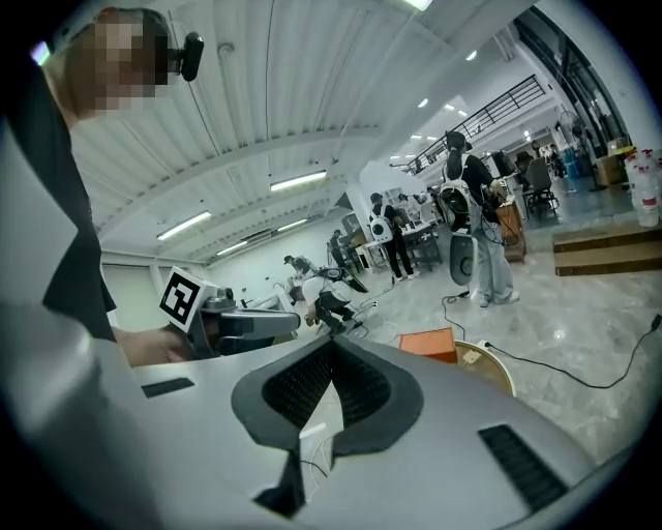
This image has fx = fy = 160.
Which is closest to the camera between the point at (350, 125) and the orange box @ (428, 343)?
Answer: It looks like the orange box @ (428, 343) is nearer.
